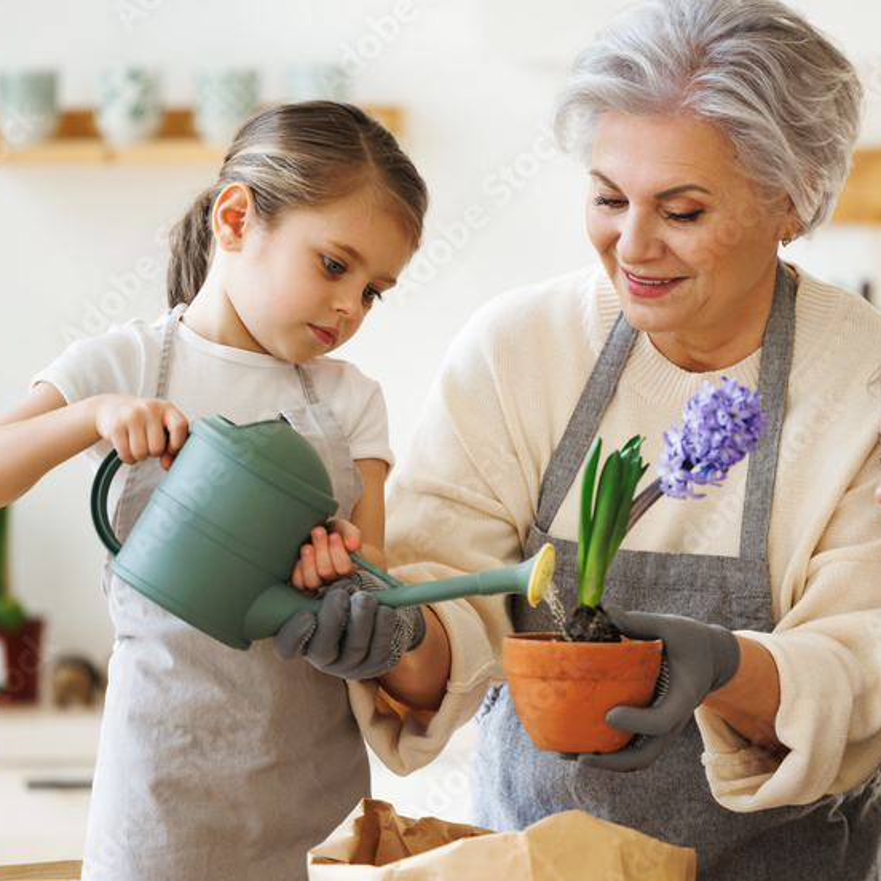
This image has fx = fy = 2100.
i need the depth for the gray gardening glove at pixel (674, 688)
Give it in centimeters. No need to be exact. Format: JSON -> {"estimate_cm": 153}
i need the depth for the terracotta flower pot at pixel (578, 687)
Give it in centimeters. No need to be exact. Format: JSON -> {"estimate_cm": 146}
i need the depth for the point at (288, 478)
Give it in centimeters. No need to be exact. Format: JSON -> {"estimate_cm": 151}
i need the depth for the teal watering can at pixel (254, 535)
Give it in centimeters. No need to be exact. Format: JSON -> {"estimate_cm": 151}
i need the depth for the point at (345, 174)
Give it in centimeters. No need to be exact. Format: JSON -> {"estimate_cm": 175}
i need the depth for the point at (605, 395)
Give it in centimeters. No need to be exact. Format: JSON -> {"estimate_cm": 188}
